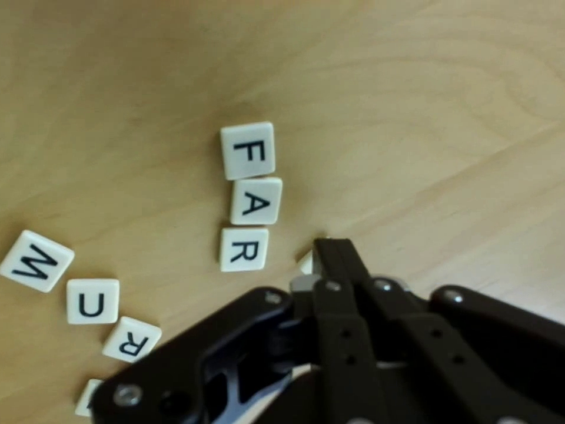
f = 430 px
> Less than 0.085 m from the camera: is that where the spot at pixel (425,40) is? Return a boolean.
false
> Estimate the distance between the camera and the spot at pixel (311,182). [metres]
~0.171 m
> Estimate depth: the spot at pixel (352,165). [metres]
~0.173 m
> What distance separates the spot at pixel (355,156) from the camera, in metres?
~0.172 m
